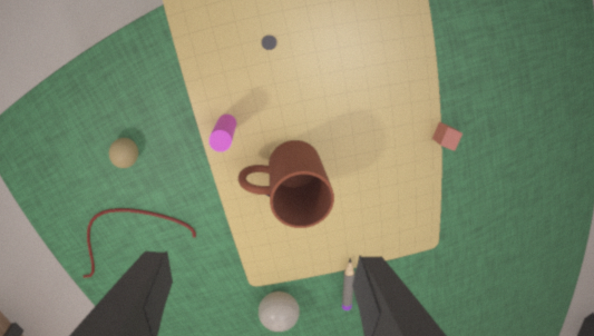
How far apart, point to point, are the marker at pixel (348, 286) and the cylinder at pixel (223, 132)? Roughly is fine. Roughly 33 centimeters.
Estimate how far the mug at pixel (297, 191) lies from the ball at pixel (123, 152) in the physical scene. Roughly is fine. Roughly 23 centimeters.
The cube at pixel (447, 136) and the cylinder at pixel (223, 132): which of them is farther from the lens? The cube.
Tell me the distance from the viewpoint to the marker at pixel (348, 286). Roughly is fine. Roughly 52 centimeters.
Judge whether the coin at pixel (269, 42) lies more than 26 centimeters away from the camera. True or false? True.
Tell me the distance between the camera and the ball at pixel (123, 152). Roughly is fine. Roughly 38 centimeters.
I want to know how far the mug at pixel (297, 191) is from the camera. Roughly is fine. Roughly 44 centimeters.
